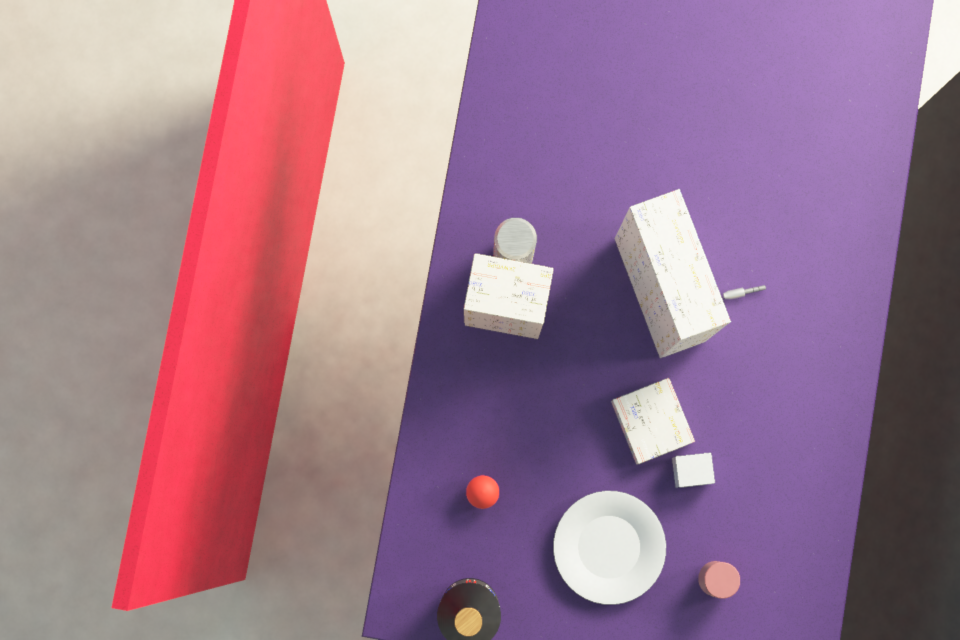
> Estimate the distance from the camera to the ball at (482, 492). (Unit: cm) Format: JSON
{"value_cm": 207}
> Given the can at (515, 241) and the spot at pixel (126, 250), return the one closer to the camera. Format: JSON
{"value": "can at (515, 241)"}
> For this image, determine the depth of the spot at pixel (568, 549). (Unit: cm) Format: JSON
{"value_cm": 209}
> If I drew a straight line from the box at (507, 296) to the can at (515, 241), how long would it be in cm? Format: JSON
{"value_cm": 8}
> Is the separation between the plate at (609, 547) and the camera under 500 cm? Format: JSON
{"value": true}
